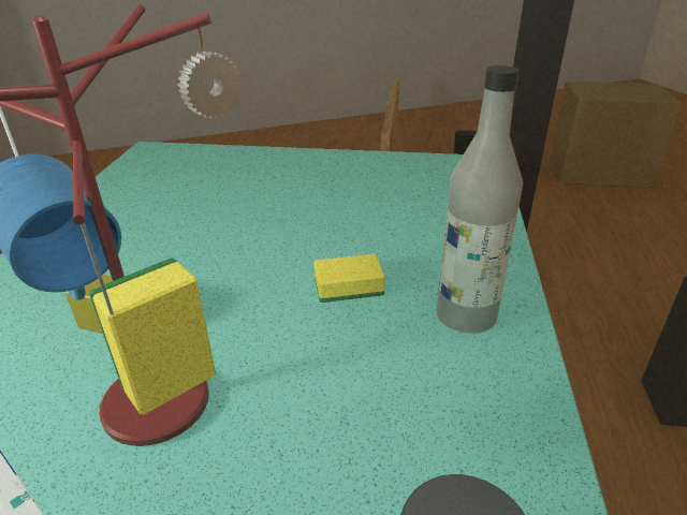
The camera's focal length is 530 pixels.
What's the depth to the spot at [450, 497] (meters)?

0.324 m

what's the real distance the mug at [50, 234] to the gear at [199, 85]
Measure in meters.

0.243 m

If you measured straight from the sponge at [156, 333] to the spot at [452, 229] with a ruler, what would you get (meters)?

0.347 m

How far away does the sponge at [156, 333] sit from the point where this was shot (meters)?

0.359 m

